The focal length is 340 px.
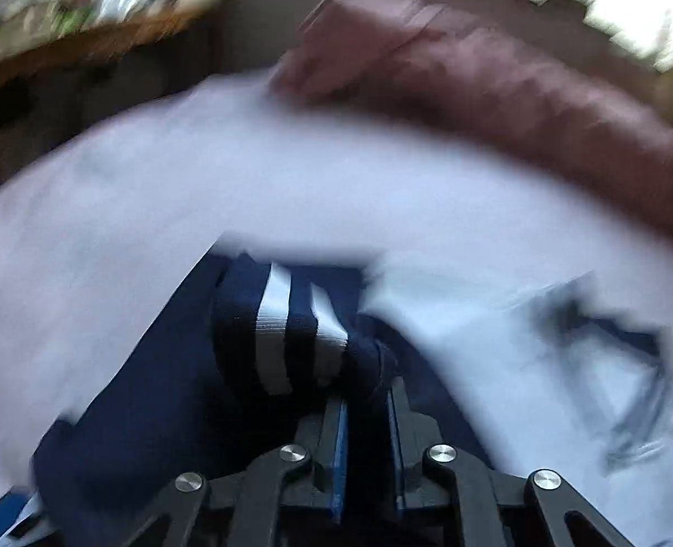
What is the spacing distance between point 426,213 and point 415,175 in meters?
0.090

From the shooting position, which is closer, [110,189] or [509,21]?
[110,189]

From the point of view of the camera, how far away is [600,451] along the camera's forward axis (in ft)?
0.528

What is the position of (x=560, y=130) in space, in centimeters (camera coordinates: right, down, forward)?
(39.3, -26.8, 48.4)

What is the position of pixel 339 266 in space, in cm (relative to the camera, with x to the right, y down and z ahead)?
(0.2, -0.6, 26.7)

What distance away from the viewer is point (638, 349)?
0.222 metres

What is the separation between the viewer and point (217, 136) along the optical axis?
454 mm

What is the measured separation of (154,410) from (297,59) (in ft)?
2.211

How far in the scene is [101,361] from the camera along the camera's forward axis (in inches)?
7.04

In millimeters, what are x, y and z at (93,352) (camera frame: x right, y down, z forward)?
(-164, 48, 182)

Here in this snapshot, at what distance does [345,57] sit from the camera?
53.1 cm

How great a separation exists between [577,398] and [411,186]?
0.291 m

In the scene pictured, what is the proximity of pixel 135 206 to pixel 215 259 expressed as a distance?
0.461 feet

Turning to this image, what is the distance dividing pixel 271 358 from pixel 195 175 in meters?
0.326

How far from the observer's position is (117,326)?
0.201m

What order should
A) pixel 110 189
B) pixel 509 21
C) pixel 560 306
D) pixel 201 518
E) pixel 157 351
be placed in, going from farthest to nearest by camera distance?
pixel 509 21 > pixel 110 189 > pixel 560 306 > pixel 157 351 > pixel 201 518

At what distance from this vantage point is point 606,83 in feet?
1.897

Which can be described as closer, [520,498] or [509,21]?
[520,498]

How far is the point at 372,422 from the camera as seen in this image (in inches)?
3.98

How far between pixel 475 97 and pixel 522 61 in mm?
179

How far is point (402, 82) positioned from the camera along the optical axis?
0.545 metres

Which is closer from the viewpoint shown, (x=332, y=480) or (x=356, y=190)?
(x=332, y=480)

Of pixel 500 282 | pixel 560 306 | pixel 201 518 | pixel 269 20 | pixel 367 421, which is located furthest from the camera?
pixel 269 20
